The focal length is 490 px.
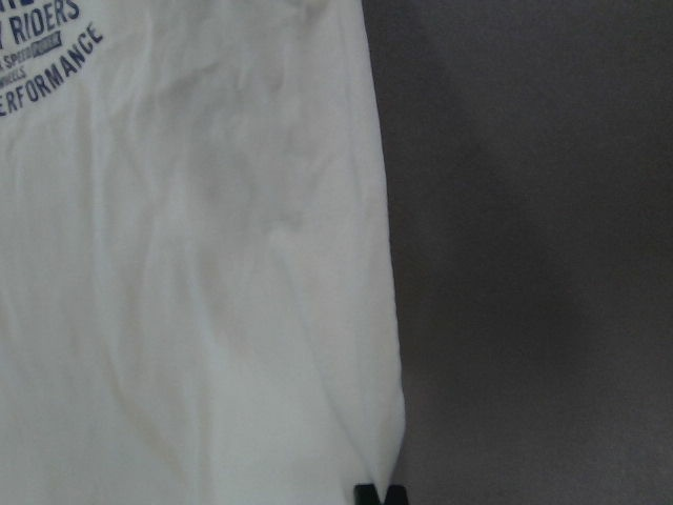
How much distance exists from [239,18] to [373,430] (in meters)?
0.173

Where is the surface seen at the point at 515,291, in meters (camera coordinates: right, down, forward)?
(0.071, 0.016, 0.193)

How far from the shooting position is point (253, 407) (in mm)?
225

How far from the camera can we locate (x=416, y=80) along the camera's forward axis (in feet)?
0.630

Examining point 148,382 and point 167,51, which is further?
point 148,382

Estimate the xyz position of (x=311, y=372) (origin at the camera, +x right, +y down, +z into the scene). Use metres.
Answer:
(-0.011, 0.053, 0.210)

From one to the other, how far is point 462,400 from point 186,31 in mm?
196

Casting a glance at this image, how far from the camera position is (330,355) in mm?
194

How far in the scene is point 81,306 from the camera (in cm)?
24.2

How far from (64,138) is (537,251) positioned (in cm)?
22.0

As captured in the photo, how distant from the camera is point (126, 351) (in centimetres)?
23.9

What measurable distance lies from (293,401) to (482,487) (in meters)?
0.089

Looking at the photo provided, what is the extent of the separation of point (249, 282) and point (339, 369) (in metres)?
0.058

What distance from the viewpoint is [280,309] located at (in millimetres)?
214

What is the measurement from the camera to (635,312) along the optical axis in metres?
0.184

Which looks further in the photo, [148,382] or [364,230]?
[148,382]

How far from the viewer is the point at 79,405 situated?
250 mm

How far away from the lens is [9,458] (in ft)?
0.874

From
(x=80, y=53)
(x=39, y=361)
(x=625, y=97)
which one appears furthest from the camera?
(x=39, y=361)

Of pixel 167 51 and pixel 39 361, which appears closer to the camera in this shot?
pixel 167 51

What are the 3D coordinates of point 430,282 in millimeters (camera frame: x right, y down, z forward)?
(38, 13, 201)

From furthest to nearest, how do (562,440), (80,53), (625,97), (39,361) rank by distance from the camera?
(39,361)
(80,53)
(562,440)
(625,97)

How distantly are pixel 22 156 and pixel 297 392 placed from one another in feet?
0.583
